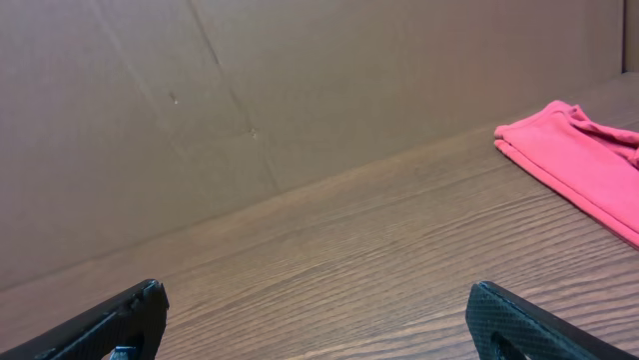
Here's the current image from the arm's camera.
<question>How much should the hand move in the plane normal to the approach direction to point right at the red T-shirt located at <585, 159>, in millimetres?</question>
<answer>right: 313 millimetres, down: 64 millimetres</answer>
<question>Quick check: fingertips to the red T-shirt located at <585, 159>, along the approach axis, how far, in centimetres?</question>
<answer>28.1 centimetres</answer>
